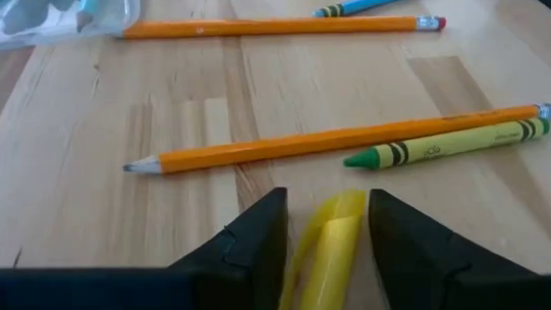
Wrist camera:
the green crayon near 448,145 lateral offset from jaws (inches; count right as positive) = 1.8
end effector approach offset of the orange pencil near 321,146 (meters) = 0.020
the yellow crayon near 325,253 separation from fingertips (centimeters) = 1.9
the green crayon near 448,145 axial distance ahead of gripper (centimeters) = 2.5
